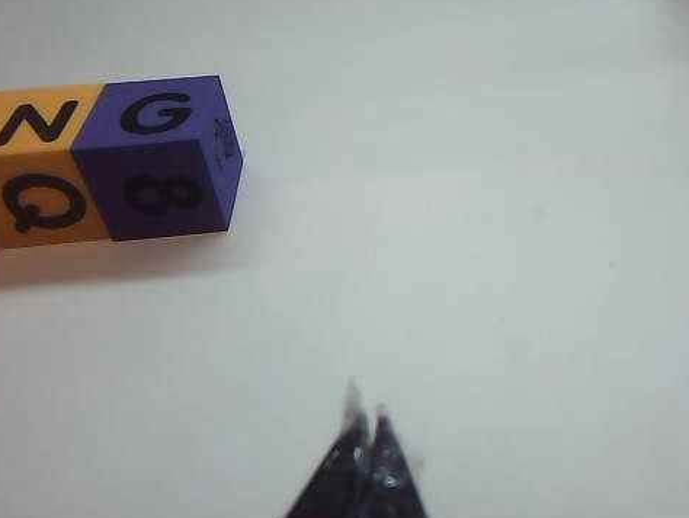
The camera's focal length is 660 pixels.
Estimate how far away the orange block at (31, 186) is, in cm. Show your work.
Physical size ~ 6.8 cm
Edges: (28, 91), (34, 245)
Size in pixels = sqrt((34 - 28)**2 + (245 - 91)**2) = 154 px
Depth = focal length * physical size / size in pixels = 660 * 6.8 / 154 = 29.1 cm
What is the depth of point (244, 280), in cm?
27.2
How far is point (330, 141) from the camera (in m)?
0.345
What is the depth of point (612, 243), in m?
0.280
